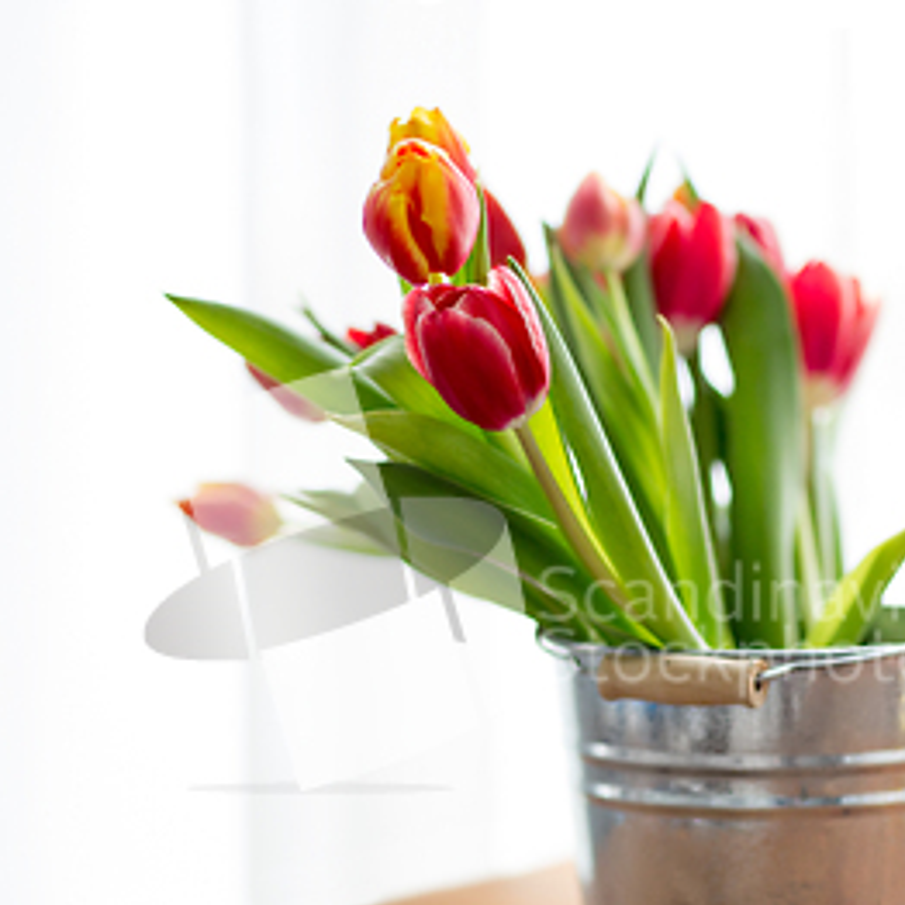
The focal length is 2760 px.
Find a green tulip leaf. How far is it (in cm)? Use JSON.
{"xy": [765, 450], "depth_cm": 100.6}
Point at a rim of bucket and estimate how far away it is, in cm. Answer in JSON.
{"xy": [803, 651], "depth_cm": 92.7}
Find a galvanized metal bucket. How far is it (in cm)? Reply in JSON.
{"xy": [785, 861], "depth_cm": 93.7}
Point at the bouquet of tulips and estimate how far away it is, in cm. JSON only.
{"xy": [582, 416], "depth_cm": 93.3}
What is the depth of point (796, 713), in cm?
93.7
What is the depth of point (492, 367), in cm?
86.3
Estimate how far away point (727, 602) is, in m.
1.005
